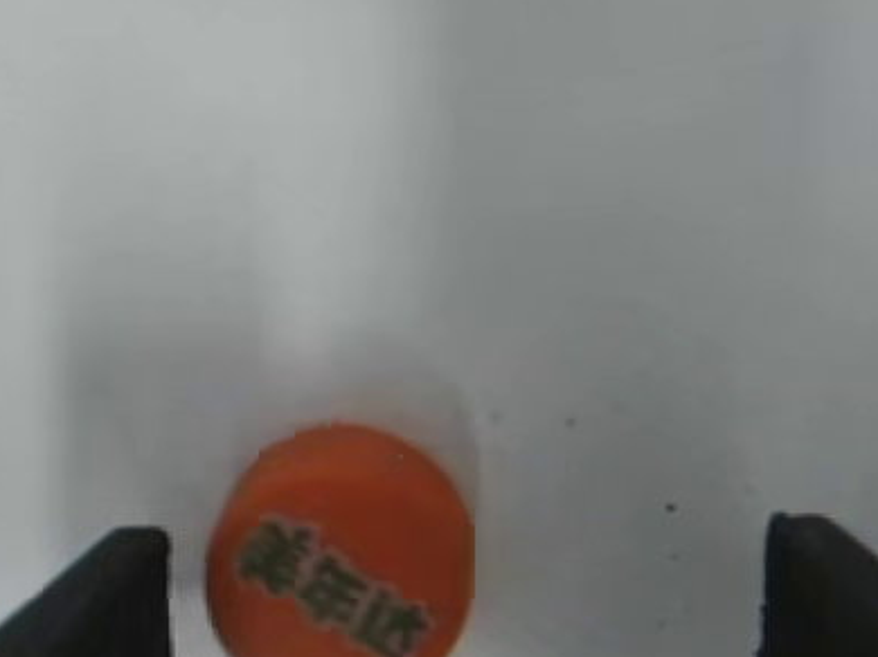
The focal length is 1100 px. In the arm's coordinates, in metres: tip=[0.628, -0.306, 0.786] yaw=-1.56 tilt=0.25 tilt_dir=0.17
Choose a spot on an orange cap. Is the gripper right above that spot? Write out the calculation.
Orange cap: pixel (343, 565)
Going straight down, the gripper lands at: (469, 609)
Error right in the image ≈ -0.012 m
Error up in the image ≈ 0.011 m
Image right, in the arm's axes = (cos(yaw), sin(yaw)) = (cos(-1.56), sin(-1.56)) = (0.011, -1.000)
Image up, in the arm's axes = (-sin(yaw), cos(yaw)) = (1.000, 0.011)
Move = error right × image right + error up × image up = -0.012 × (0.011, -1.000) + 0.011 × (1.000, 0.011) = (0.011, 0.012) m
Goal = tip + move = (0.628, -0.306) + (0.011, 0.012) = (0.639, -0.294) m
Length of the move = √(0.011² + 0.012²) = 0.016 m
Lined up (within 0.02 m)? 0.016 < 0.02, so yes
